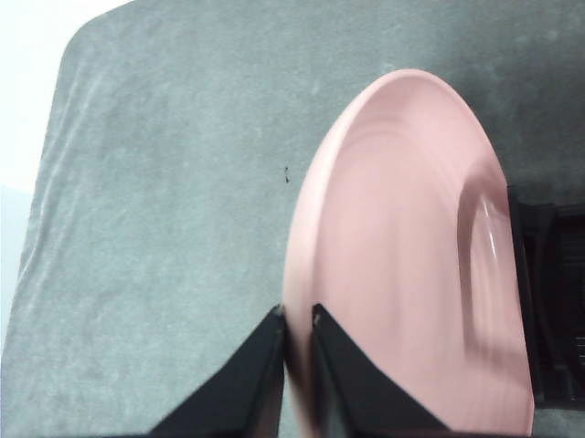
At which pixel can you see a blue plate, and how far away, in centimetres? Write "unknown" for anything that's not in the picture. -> unknown
Give a pixel on the pink plate, and its distance along the optical axis in centimetres. Write "unknown" for anything that's not in the picture. -> (411, 255), 21 cm
